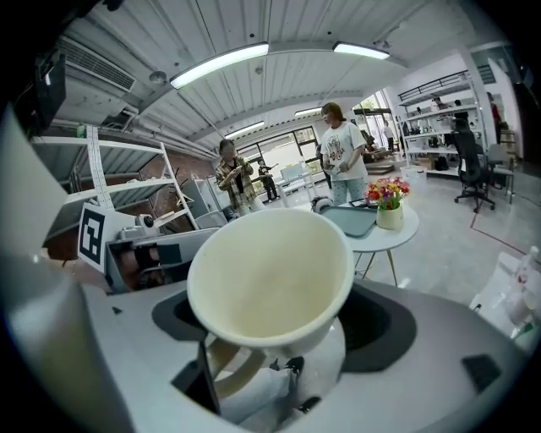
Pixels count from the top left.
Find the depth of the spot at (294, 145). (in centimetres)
461.8

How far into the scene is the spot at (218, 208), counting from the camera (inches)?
108.1

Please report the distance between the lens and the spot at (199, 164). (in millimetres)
3674

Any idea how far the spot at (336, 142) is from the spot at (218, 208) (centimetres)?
254.6

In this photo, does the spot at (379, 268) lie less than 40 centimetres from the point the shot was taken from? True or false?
false

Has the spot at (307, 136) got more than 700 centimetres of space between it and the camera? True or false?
false

